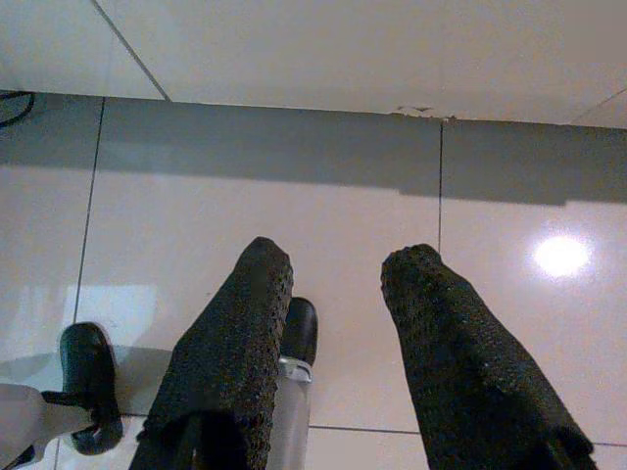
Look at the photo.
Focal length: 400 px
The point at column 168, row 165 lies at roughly sixty-four centimetres from the camera.
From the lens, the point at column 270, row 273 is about nine centimetres away.
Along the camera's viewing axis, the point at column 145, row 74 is fifty-two centimetres out.
